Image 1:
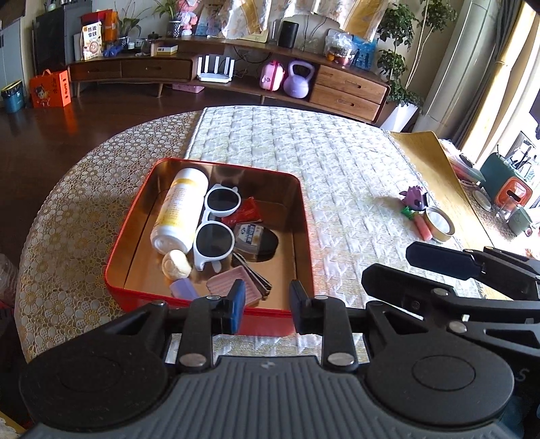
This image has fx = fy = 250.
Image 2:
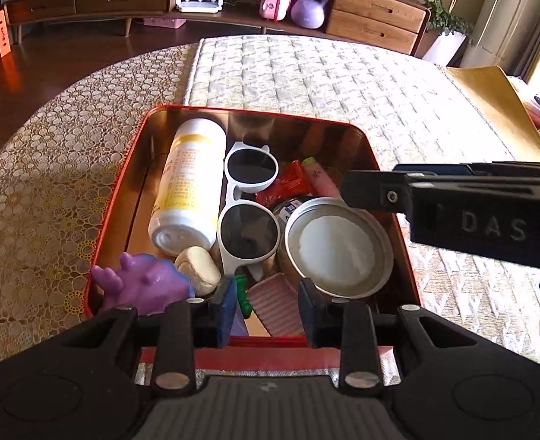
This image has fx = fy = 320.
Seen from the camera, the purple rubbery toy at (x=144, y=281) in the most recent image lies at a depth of 14.6 cm.
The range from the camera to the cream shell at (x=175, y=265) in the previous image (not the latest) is 22.8 cm.
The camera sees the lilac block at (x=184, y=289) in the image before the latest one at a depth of 21.9 cm.
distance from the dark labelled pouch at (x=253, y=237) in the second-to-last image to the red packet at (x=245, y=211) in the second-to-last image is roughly 3.6 cm
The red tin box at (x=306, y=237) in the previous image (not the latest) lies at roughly 25.0 cm from the camera.
